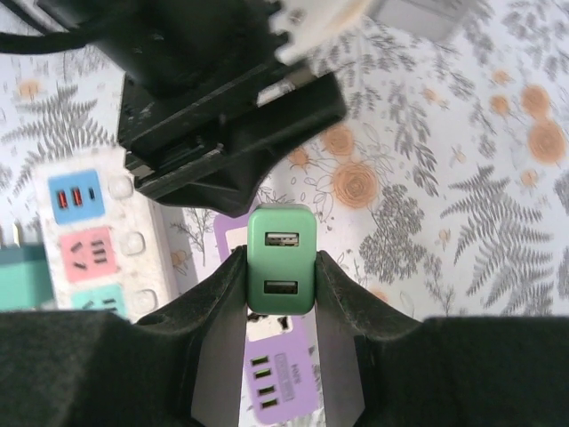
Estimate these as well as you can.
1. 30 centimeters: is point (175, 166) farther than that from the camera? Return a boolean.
false
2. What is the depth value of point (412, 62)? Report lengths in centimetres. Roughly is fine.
32
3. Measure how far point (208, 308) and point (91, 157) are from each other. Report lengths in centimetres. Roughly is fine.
22
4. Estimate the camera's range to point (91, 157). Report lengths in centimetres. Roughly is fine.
25
